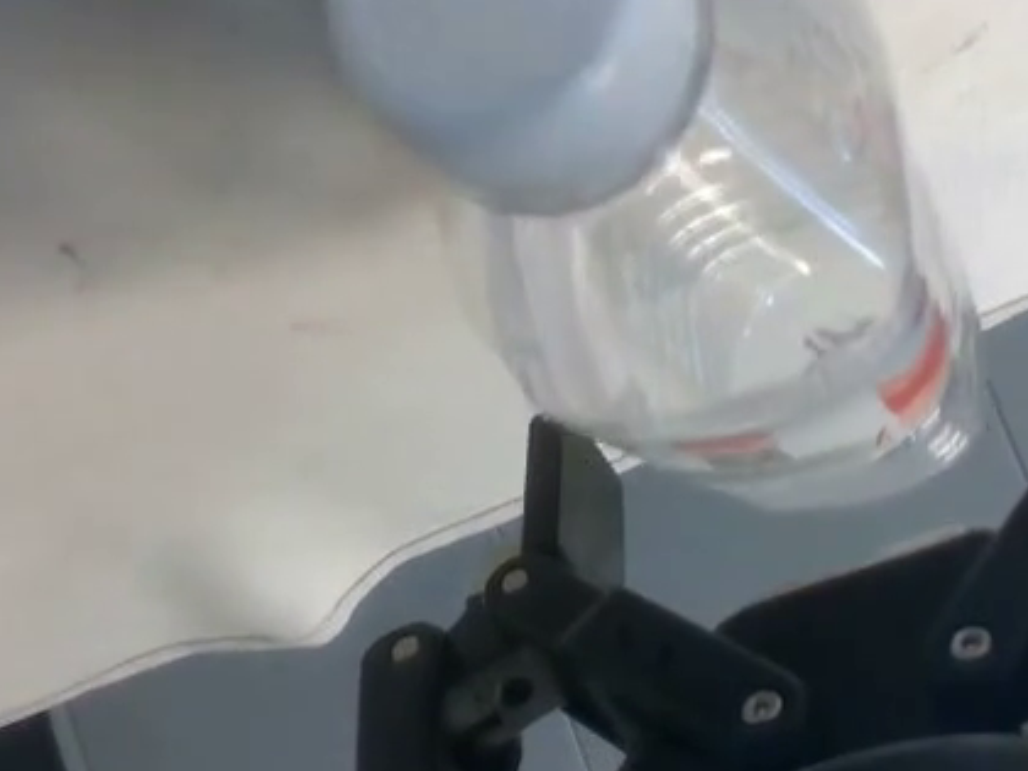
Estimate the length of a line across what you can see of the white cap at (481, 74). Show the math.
Real size: about 3.3 cm
Edge pixels: (348, 74), (703, 74)
Size in pixels = 703 - 348 = 355 px
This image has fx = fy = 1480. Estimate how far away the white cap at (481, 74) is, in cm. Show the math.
Depth = focal length * real size / size in pixels = 1480 * 3.3 / 355 = 13.8 cm
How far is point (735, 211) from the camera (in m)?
0.167
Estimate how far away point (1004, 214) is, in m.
0.413
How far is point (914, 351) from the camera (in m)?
0.206
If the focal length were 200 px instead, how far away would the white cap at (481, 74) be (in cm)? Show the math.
Depth = focal length * real size / size in pixels = 200 * 3.3 / 355 = 1.9 cm
